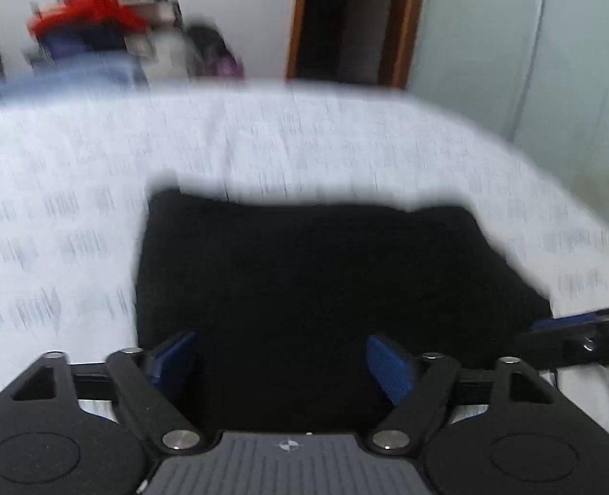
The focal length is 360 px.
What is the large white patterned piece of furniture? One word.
Bed

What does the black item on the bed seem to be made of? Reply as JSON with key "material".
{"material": "fabric"}

Find which of pixel (359, 130) and the dark doorway at (350, 2) lies farther from the camera.
the dark doorway at (350, 2)

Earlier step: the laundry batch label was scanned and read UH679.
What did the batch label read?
It read UH679

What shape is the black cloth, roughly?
Roughly rectangular

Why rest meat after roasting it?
Resting lets the juices settle back through the meat so it stays moist when cut.

From the camera's point of view, is pixel (256, 14) or pixel (27, 252) farther away?
pixel (256, 14)

